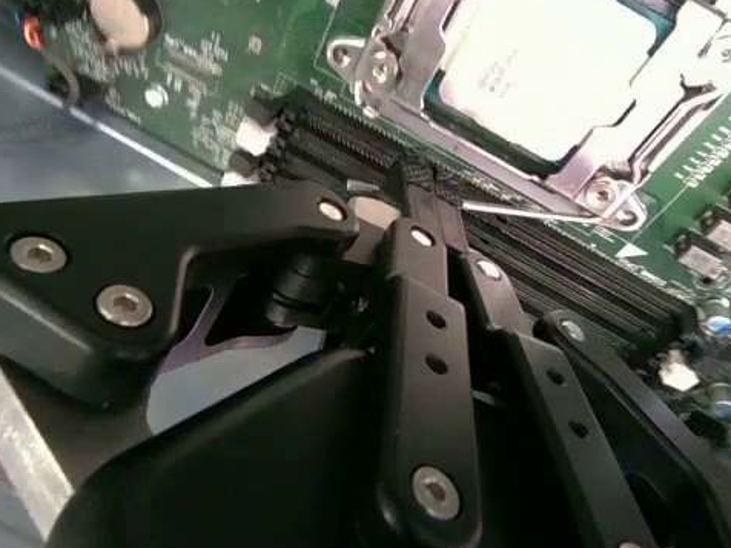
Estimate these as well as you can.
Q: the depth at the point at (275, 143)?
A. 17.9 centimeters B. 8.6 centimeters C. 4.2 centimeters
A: A. 17.9 centimeters
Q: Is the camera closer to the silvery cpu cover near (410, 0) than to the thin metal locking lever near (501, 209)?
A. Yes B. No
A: A. Yes
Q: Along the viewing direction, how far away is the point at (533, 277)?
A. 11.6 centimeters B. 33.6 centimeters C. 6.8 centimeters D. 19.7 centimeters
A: D. 19.7 centimeters
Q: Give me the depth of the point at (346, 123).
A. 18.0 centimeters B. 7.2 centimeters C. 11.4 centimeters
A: A. 18.0 centimeters
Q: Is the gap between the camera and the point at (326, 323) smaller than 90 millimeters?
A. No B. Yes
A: A. No
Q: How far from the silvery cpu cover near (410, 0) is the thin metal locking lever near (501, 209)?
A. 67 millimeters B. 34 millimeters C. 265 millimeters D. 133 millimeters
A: A. 67 millimeters
